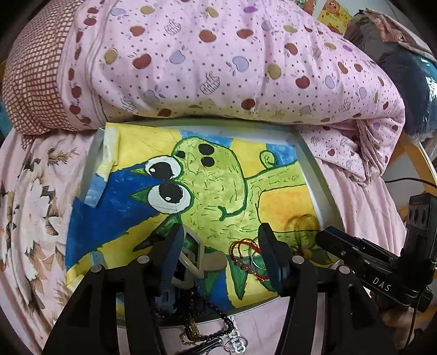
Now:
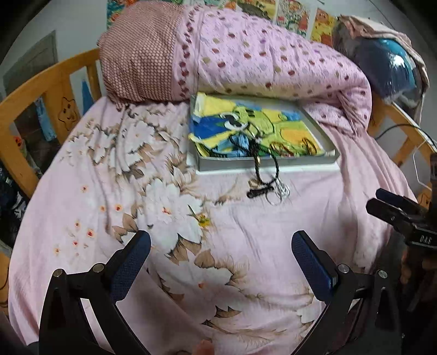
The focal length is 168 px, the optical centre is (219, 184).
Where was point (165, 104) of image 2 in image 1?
[73, 139]
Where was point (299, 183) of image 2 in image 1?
[266, 326]
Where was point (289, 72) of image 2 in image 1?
[299, 81]
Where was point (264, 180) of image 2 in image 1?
[206, 334]
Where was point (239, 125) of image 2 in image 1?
[178, 196]
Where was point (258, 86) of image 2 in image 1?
[225, 106]
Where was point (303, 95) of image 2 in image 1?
[311, 122]
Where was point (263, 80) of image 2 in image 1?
[237, 95]
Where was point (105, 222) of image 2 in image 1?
out of view
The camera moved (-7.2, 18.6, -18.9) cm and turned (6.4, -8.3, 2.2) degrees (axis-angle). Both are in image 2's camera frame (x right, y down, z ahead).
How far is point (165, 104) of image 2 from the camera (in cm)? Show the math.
In image 1: (73, 139)
Lens distortion: too large to triangulate
Depth: about 44.0 cm
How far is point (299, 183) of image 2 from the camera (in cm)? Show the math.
In image 1: (266, 326)
Lens distortion: too large to triangulate
Depth: about 30.6 cm
